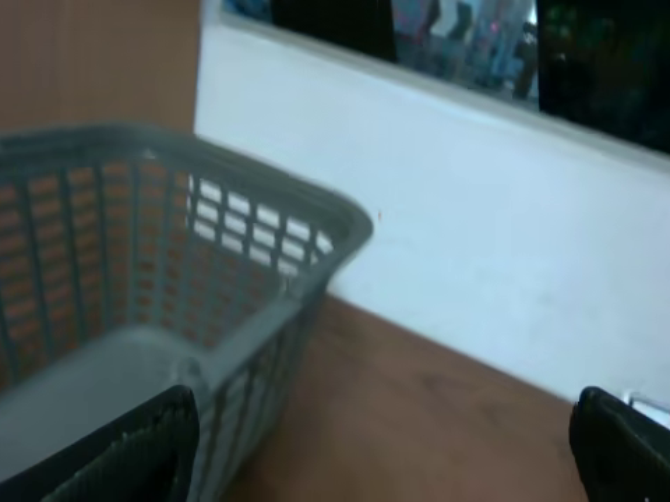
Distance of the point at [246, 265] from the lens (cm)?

Roughly 48.7 cm.

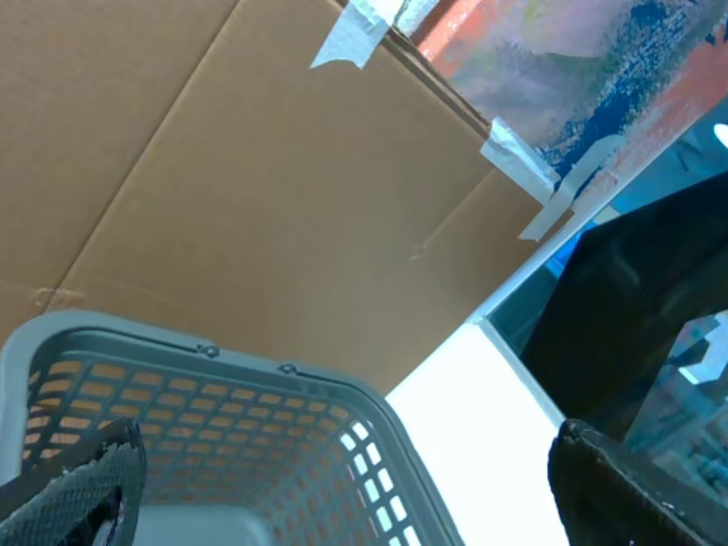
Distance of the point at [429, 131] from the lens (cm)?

Roughly 56.7 cm.

